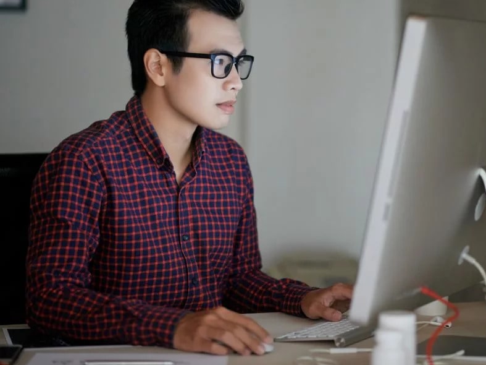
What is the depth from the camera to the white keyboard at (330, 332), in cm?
140.1
